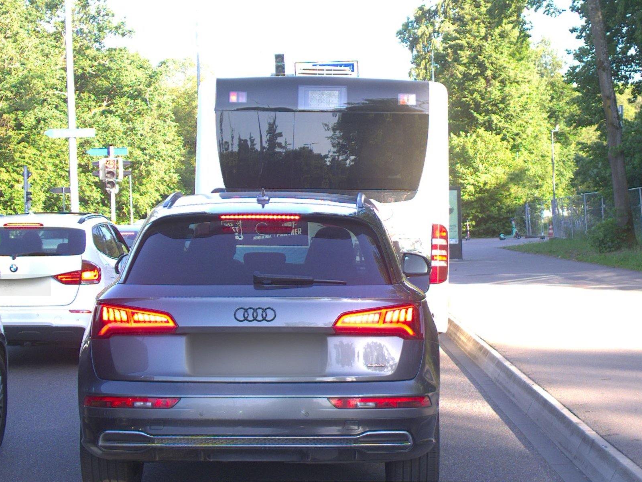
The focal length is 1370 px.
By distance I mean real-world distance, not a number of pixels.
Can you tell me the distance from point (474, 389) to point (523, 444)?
2.92 metres

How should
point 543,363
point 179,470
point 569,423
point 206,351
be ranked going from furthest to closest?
point 543,363 → point 569,423 → point 179,470 → point 206,351

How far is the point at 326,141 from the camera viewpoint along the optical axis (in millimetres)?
13339

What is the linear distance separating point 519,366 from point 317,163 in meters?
2.75

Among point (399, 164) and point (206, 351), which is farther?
point (399, 164)

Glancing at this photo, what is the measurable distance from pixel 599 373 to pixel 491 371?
198 centimetres

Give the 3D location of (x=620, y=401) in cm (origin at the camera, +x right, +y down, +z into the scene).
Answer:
(216, 115, 987)

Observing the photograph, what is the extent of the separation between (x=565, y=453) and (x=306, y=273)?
290 centimetres

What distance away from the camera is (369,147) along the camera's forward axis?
13301 millimetres

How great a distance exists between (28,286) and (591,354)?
17.8ft

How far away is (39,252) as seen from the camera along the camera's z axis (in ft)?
43.2

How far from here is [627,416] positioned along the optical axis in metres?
9.39

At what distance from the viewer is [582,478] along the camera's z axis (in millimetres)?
8230

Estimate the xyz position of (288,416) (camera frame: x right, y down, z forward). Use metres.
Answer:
(-0.15, 0.82, 6.48)

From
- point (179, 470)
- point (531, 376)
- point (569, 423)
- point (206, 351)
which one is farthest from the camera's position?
point (531, 376)

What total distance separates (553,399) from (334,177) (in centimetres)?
385

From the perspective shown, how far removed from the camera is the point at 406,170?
1330 centimetres

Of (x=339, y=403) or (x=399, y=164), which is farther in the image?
(x=399, y=164)

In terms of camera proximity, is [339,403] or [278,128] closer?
[339,403]

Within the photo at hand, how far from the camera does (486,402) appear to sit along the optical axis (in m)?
11.2

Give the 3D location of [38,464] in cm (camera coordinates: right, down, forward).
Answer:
(-175, 138, 858)

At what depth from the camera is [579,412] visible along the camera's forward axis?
9494mm

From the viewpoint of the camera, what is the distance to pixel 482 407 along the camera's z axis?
11015mm
